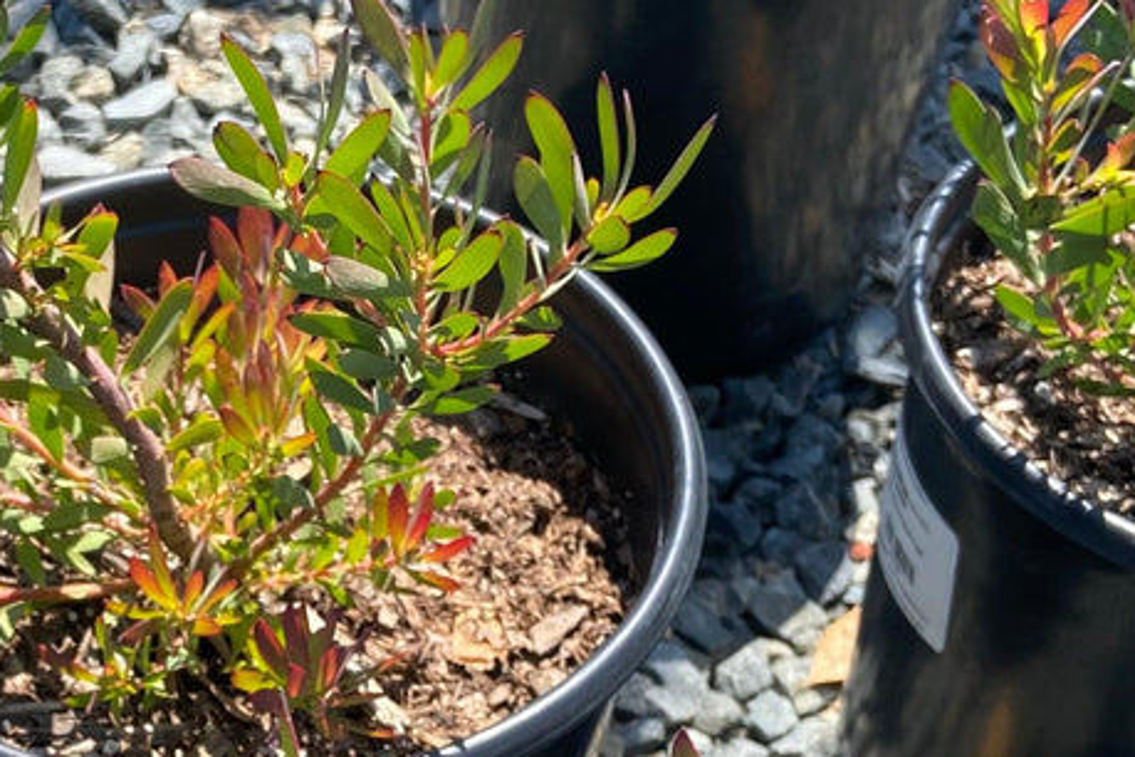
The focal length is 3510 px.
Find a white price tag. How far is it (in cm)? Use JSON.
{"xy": [916, 550], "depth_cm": 103.2}
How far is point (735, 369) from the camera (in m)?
1.311
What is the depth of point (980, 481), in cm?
99.2
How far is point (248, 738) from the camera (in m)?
0.948
